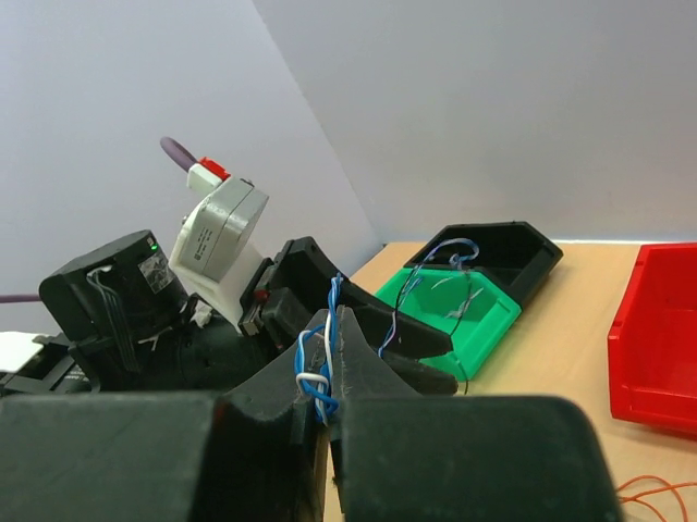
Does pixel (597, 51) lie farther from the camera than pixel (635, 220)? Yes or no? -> No
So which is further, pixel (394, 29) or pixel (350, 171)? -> Pixel (350, 171)
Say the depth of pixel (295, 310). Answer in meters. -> 0.228 m
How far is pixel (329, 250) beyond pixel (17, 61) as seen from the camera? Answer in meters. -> 0.322 m
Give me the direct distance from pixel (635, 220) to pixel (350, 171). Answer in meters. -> 0.543 m
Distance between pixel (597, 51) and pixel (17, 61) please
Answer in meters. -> 0.761 m
